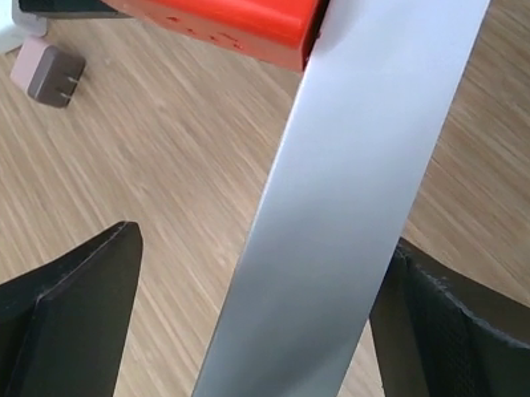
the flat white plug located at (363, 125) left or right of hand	right
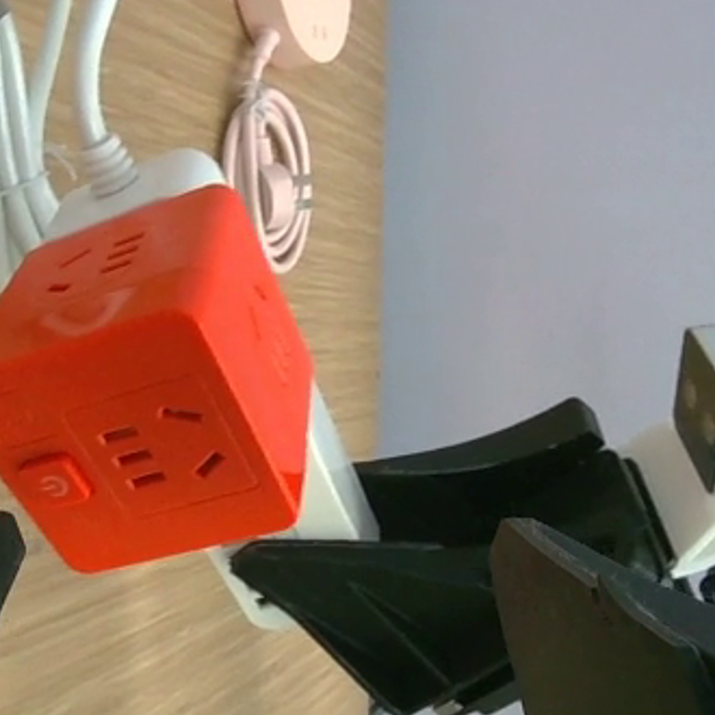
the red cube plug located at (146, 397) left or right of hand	left
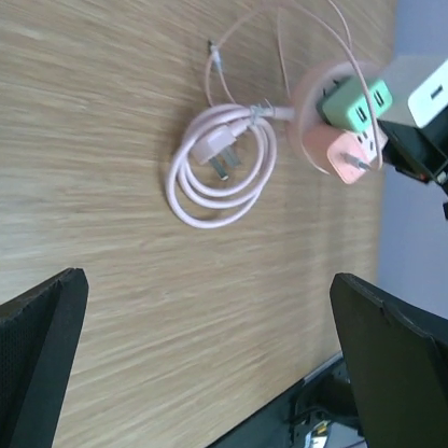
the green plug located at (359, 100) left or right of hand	right
